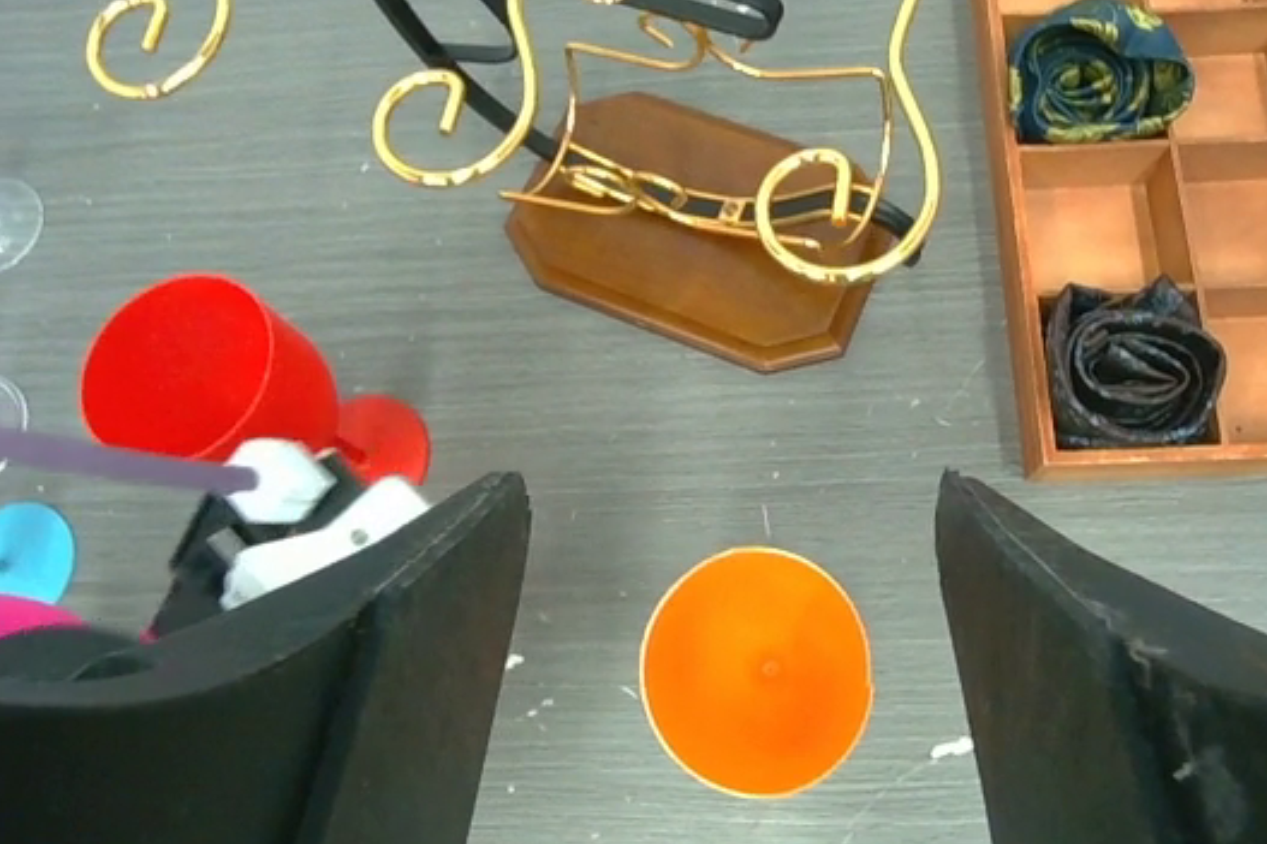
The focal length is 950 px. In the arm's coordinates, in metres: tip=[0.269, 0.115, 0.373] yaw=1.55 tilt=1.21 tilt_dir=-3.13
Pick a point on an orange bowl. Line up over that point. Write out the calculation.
Orange bowl: pixel (751, 664)
Going straight down, the gripper lands at: (795, 628)
Offset right in the image ≈ -0.021 m
Offset up in the image ≈ -0.014 m
Image right, in the arm's axes = (cos(yaw), sin(yaw)) = (cos(1.55), sin(1.55)) = (0.021, 1.000)
Image up, in the arm's axes = (-sin(yaw), cos(yaw)) = (-1.000, 0.021)
Move = offset right × image right + offset up × image up = -0.021 × (0.021, 1.000) + (-0.014) × (-1.000, 0.021) = (0.014, -0.021) m
Target = tip + move = (0.269, 0.115) + (0.014, -0.021) = (0.283, 0.094) m
Length of the move = √(0.014² + (-0.021)²) = 0.025 m
Lined up to begin with (within 0.02 m)? 0.025 ≥ 0.02, so no
